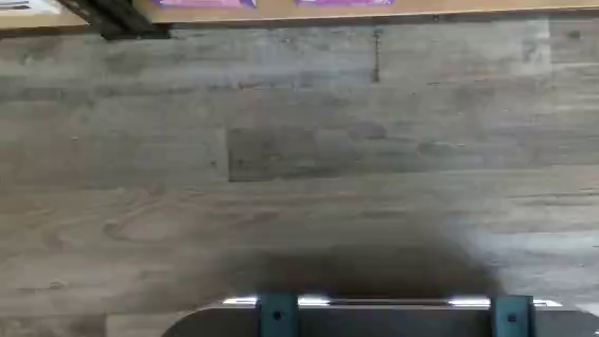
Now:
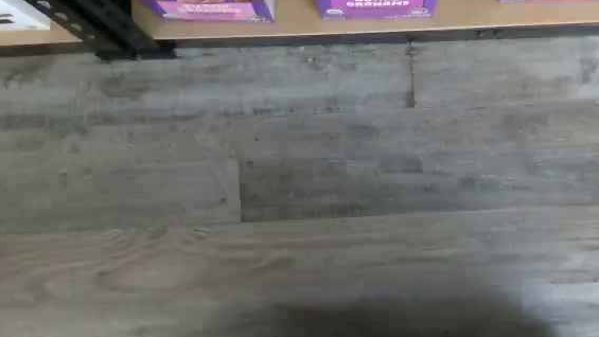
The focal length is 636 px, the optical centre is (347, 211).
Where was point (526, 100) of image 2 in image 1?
[475, 76]
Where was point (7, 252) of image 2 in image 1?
[27, 208]
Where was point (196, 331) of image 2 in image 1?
[191, 275]
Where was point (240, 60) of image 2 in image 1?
[227, 41]
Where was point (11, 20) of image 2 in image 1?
[28, 6]
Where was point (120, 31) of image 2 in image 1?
[123, 16]
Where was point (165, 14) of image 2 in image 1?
[162, 1]
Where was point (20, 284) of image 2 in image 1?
[39, 235]
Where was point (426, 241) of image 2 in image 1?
[389, 198]
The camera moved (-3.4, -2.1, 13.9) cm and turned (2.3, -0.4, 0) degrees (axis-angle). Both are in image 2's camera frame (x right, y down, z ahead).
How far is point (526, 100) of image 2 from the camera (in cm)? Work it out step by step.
In image 1: (475, 76)
Lens distortion: small
Corrected for the turn = (475, 76) rotated by (-2.3, 0.4, 0) degrees = (479, 102)
Parallax in x = 479 - 526 = -47 px
Pixels from centre = 479 - 347 = 132 px
Depth = (focal length * move right - pixels from centre * move ahead) / parallax = (636 * (-3.4) - 132 * 13.9) / (-47) = (-2162.4 - 1834.8) / (-47) = -3997.2 / (-47) = 85.0 cm
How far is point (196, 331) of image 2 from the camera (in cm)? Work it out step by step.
In image 1: (191, 275)
Lens distortion: small
Corrected for the turn = (191, 275) rotated by (-2.3, 0.4, 0) degrees = (195, 301)
Parallax in y = 301 - 331 = -30 px
Pixels from centre = 301 - 211 = 90 px
Depth = (focal length * move down - pixels from centre * move ahead) / parallax = (636 * (-2.1) - 90 * 13.9) / (-30) = (-1335.6 - 1251) / (-30) = -2586.6 / (-30) = 86.2 cm
